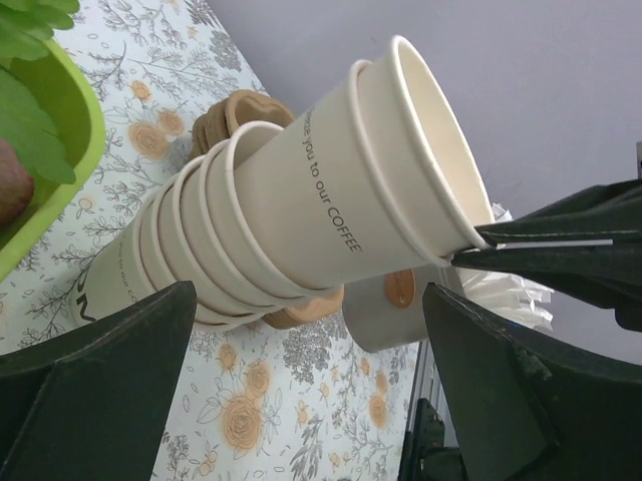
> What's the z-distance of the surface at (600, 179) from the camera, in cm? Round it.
52 centimetres
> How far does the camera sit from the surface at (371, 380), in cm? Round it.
51 centimetres
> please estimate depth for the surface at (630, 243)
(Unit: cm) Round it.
12 centimetres
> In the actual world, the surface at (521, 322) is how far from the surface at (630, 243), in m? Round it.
0.33 metres
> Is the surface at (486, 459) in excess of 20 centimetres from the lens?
no
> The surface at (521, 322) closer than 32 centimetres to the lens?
no
